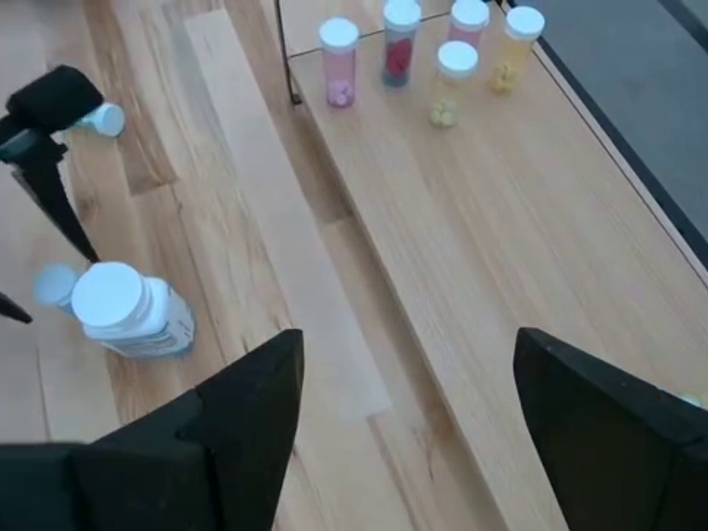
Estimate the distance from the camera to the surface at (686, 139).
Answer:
Its depth is about 142.7 cm.
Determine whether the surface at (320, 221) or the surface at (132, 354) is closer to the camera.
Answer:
The surface at (132, 354) is closer.
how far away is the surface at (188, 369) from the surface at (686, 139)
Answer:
Best guess: 163.8 cm.
